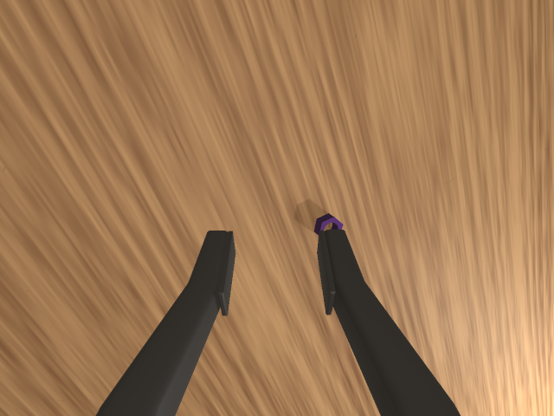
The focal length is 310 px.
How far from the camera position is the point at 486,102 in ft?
0.892

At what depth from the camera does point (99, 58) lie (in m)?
0.178

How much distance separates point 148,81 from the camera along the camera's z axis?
7.44 inches

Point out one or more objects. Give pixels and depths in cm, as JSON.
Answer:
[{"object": "nut", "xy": [325, 221], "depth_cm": 24.3}]

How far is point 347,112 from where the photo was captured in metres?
0.235

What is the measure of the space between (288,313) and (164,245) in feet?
0.399

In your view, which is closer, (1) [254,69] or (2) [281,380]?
(1) [254,69]

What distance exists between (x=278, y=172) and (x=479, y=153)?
7.72 inches

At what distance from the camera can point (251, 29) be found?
0.652 feet

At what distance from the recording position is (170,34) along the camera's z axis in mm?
186

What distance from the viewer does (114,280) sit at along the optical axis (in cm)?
21.6

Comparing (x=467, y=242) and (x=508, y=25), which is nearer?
(x=508, y=25)

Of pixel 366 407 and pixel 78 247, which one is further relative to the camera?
pixel 366 407

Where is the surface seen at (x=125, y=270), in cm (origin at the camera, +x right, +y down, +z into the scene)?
(-10.6, 4.4, 21.6)

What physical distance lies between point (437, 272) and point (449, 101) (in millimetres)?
163

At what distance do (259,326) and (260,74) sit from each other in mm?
198

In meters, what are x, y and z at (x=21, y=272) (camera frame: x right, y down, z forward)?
(-0.163, 0.041, 0.196)

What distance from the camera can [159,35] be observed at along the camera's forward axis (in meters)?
0.185
